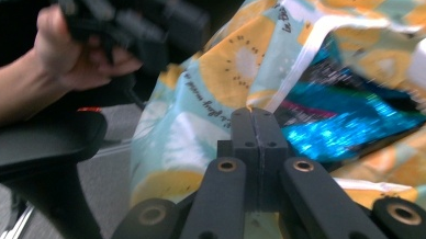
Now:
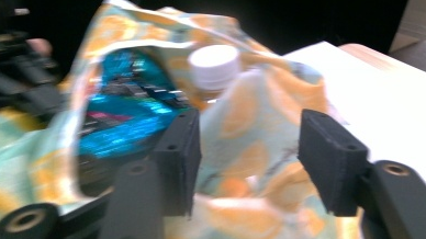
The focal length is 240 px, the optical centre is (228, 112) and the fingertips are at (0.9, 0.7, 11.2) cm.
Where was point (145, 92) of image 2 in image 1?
[363, 86]
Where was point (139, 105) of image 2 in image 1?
[354, 102]
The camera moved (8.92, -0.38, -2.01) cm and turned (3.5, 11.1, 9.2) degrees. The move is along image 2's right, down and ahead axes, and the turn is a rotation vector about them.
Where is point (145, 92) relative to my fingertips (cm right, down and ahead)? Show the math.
Same point in image 1: (363, 86)
Lens distortion: small
Without the rotation = (363, 86) rotated by (-3.5, -11.1, -9.2) degrees = (303, 86)
Parallax in x = 303 - 145 = 158 px
Pixels from centre = 303 - 228 = 75 px
Depth = (focal length * move right - pixels from centre * move ahead) / parallax = (240 * 8.92 - 75 * (-2.01)) / 158 = (2140.8 - (-150.75)) / 158 = 2291.55 / 158 = 14.5 cm
Right of the camera = (x - centre x) * depth / focal length = (145 - 228) * 14.5 / 240 = -5.0 cm
Down from the camera = (y - centre y) * depth / focal length = (92 - 112) * 14.5 / 240 = -1.2 cm
Offset = (right, down, depth) - fingertips = (-5.0, -1.2, 14.5) - (0.9, 0.7, 11.2) = (-5.9, -1.9, 3.3) cm
Between the fingers? no
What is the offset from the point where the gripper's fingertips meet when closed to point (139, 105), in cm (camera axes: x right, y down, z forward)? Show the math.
Same point in image 1: (354, 102)
Lens distortion: small
Without the rotation = (354, 102) rotated by (-3.5, -11.1, -9.2) degrees = (298, 102)
Parallax in x = 298 - 139 = 159 px
Pixels from centre = 298 - 228 = 70 px
Depth = (focal length * move right - pixels from centre * move ahead) / parallax = (240 * 8.92 - 70 * (-2.01)) / 159 = (2140.8 - (-140.7)) / 159 = 2281.5 / 159 = 14.3 cm
Right of the camera = (x - centre x) * depth / focal length = (139 - 228) * 14.3 / 240 = -5.3 cm
Down from the camera = (y - centre y) * depth / focal length = (105 - 112) * 14.3 / 240 = -0.4 cm
Offset = (right, down, depth) - fingertips = (-5.3, -0.4, 14.3) - (0.9, 0.7, 11.2) = (-6.2, -1.1, 3.1) cm
Between the fingers? no
